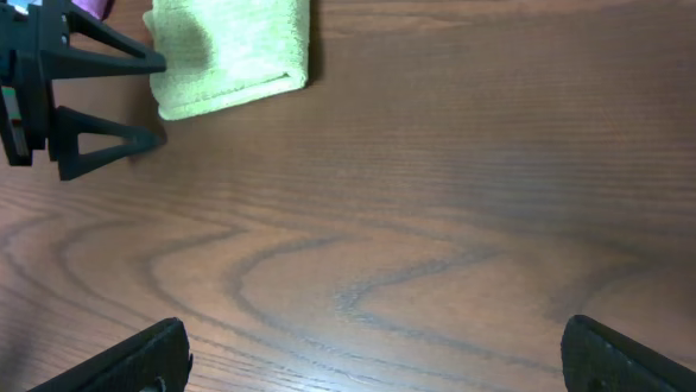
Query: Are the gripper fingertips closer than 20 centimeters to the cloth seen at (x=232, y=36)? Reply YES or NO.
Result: NO
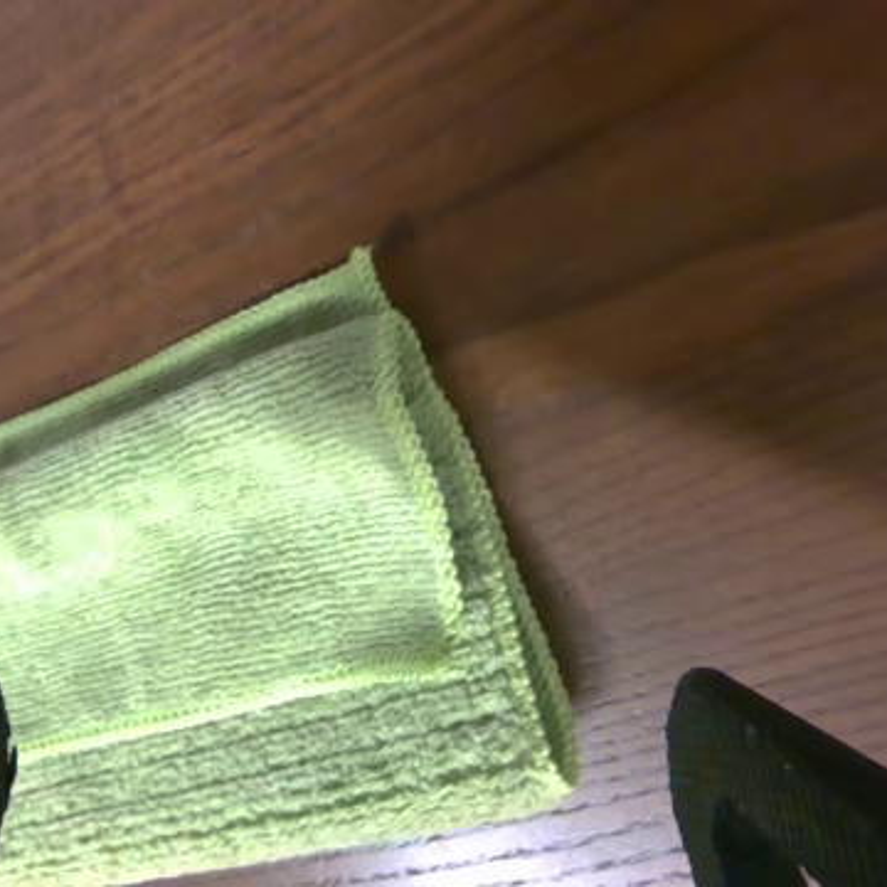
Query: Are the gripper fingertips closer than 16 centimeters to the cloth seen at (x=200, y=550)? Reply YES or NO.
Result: YES
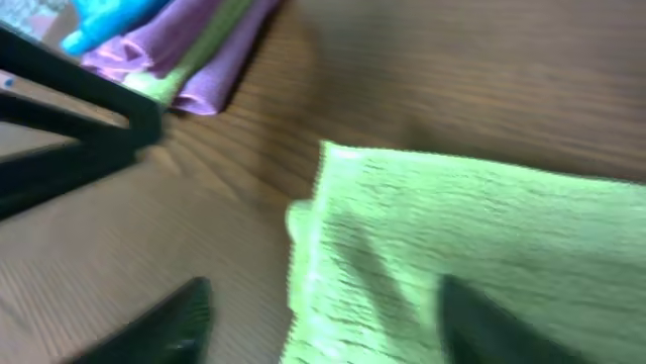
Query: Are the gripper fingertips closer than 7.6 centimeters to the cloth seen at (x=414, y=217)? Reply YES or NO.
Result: YES
